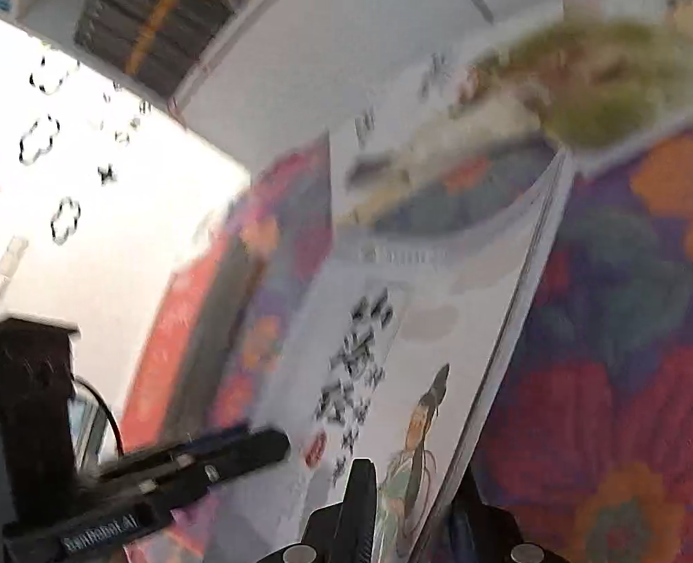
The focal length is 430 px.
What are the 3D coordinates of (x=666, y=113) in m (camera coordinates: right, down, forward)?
(0.144, -0.089, 0.147)

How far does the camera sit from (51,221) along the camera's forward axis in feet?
4.611

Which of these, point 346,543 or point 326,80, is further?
point 326,80

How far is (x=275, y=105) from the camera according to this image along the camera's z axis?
581 millimetres

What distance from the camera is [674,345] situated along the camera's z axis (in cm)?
10.8

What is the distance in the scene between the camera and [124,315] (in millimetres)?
1553

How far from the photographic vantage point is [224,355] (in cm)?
36.0

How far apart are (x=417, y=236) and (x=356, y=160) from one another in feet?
0.442

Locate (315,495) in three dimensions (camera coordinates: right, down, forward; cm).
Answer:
(-1.6, 9.4, 17.1)

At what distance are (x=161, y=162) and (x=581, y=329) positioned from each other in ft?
6.307

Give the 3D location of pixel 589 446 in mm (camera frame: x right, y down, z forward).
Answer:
(79, 51, 114)

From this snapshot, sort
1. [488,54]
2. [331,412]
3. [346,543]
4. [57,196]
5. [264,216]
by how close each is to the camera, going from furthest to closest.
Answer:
[57,196] → [264,216] → [488,54] → [331,412] → [346,543]

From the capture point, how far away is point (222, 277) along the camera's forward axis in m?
0.380

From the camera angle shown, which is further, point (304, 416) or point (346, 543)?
point (304, 416)

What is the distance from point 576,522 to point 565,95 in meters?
0.214

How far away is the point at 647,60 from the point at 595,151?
8.4 cm

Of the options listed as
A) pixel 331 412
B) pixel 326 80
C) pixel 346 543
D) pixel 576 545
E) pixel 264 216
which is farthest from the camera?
pixel 326 80

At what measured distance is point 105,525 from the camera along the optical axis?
122 mm

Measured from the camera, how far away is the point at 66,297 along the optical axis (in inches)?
55.65

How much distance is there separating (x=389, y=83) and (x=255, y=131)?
0.281 m

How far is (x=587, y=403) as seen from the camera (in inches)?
4.79

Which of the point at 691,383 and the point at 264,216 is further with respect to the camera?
the point at 264,216

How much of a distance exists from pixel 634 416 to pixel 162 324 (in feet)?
1.499
